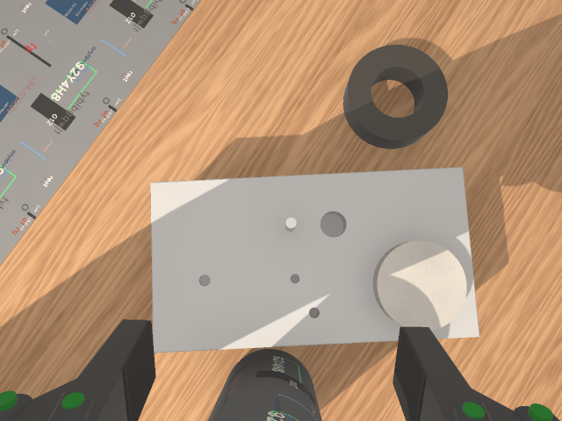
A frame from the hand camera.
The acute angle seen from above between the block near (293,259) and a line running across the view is 3°.
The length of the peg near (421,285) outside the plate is 9 millimetres.
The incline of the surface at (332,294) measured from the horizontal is 0°.
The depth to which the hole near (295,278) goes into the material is 5 millimetres.
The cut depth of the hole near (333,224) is 10 millimetres.
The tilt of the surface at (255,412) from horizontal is 90°.
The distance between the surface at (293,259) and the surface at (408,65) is 141 millimetres.
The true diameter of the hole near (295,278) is 5 millimetres.
